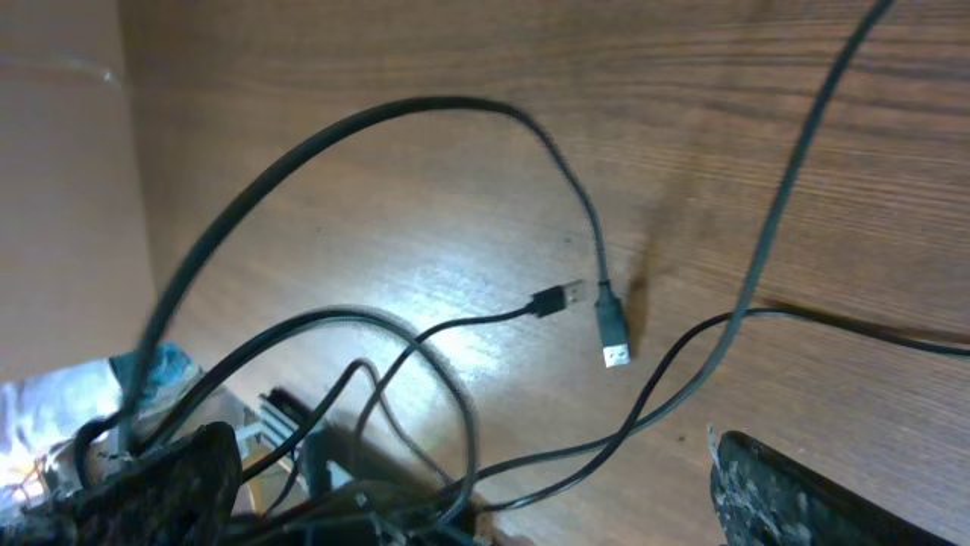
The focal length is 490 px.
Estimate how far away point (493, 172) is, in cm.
30.6
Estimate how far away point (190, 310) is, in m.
0.685
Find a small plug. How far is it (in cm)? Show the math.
Pixel: (611, 319)
Edges: (604, 282), (619, 364)
Size in pixels = sqrt((619 - 604)^2 + (364 - 282)^2) = 83 px
Physical size: about 4.7 cm
Distance from the camera = focal length * physical size / size in pixels = 490 * 4.7 / 83 = 27.7 cm
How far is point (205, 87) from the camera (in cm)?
52.5
